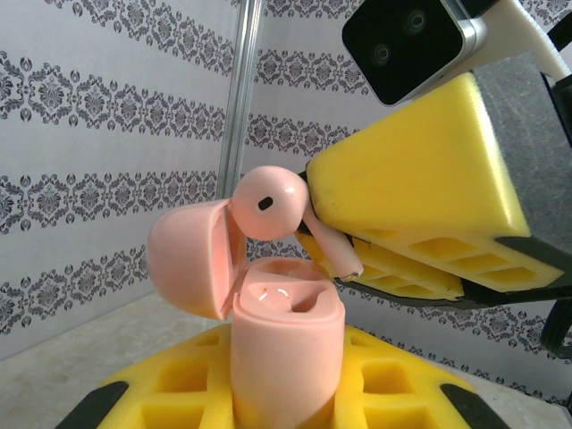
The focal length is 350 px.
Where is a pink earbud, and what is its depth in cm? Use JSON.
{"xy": [268, 202], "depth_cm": 7.2}
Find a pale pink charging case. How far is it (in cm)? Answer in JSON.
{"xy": [286, 340], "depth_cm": 5.9}
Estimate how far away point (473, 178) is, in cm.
6.6
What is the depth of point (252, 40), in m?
0.735
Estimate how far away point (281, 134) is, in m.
0.755
